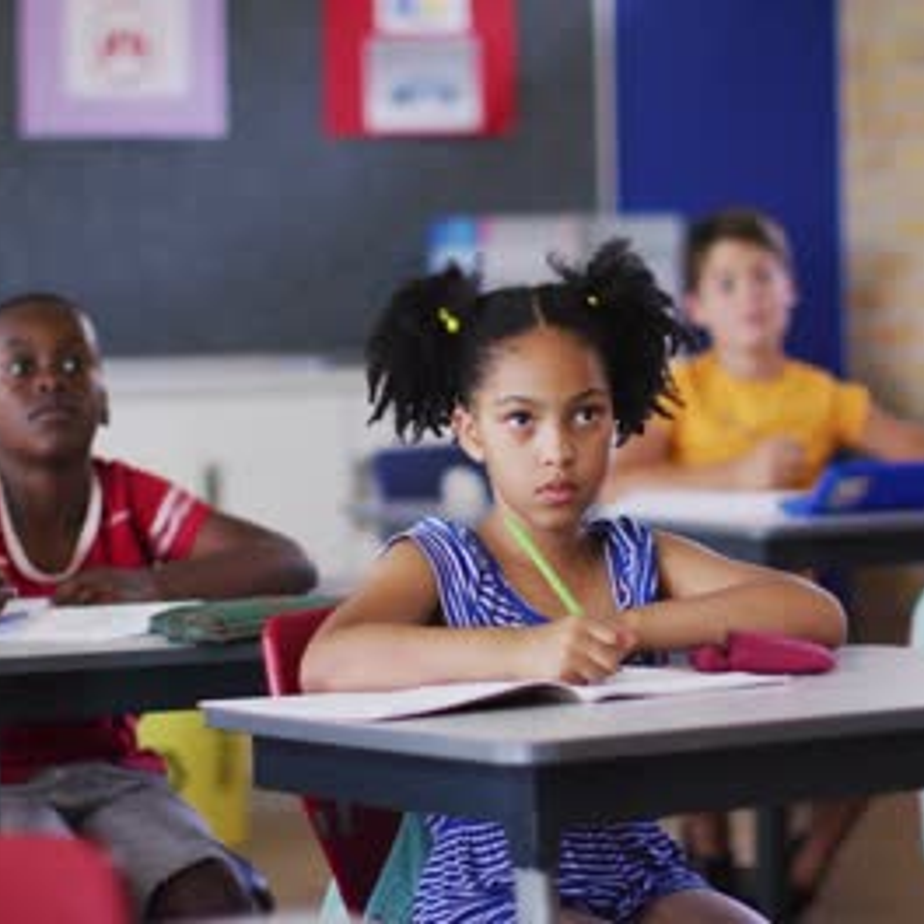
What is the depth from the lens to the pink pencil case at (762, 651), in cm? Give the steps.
Opposite edges: (691, 653), (835, 659)
Actual size parallel to the image plane ≈ 14.8 cm
Apparent size = √((835 - 691)² + (659 - 653)²) = 144 px
Focal length ≈ 3150 px
Distance from the camera = focal length × actual size / apparent size = 3150 × 14.8 / 144 = 323.8 cm
